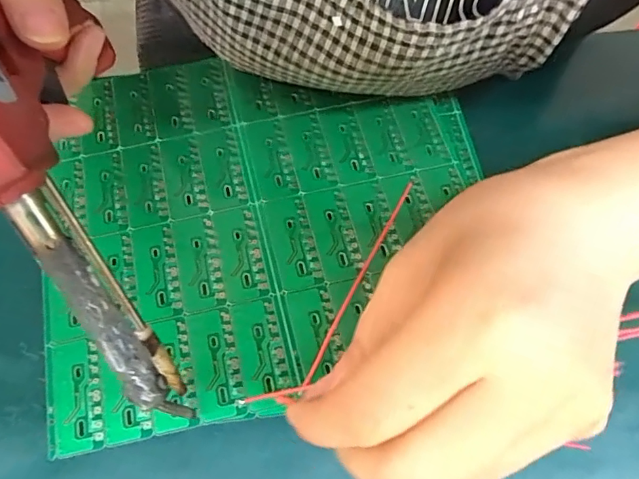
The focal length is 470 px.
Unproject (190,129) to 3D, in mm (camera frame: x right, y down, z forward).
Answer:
(-70, -59, 248)

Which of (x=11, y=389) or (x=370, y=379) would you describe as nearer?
(x=370, y=379)

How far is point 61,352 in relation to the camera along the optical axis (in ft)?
0.653

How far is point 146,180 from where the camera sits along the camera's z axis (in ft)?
0.770

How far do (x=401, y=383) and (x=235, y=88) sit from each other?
0.199 m

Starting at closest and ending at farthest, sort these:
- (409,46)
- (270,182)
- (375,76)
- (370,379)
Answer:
(370,379), (409,46), (375,76), (270,182)

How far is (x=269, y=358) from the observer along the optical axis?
0.206 metres

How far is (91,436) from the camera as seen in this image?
187mm

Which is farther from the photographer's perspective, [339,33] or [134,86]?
[134,86]

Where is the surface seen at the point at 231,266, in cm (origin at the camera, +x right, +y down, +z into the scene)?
(-4.2, 1.3, 22.1)

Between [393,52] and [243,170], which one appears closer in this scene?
[393,52]

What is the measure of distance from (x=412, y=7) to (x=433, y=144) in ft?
0.239

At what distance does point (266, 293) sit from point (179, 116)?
0.362ft

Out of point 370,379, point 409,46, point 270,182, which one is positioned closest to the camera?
point 370,379

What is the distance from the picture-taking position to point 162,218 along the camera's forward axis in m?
0.228

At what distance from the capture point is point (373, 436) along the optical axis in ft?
0.400

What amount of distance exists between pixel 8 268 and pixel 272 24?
17.9cm

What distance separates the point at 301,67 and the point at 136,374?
0.156 m

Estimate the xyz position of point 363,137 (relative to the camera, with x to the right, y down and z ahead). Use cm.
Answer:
(2.2, -5.3, 25.4)

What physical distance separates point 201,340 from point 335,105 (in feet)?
0.474

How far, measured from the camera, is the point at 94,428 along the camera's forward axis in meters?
0.188

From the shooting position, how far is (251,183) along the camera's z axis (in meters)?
0.239

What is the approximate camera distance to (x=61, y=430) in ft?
0.614
